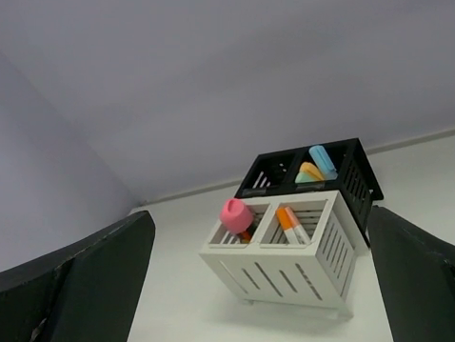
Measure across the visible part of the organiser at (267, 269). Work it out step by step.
True size ≈ 15.3 cm
Edges: (276, 302), (292, 194)
Size in the image = √((292 - 276)² + (302 - 194)²) = 109 px
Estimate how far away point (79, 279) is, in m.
0.09
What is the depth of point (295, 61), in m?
0.70
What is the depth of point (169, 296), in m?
0.69
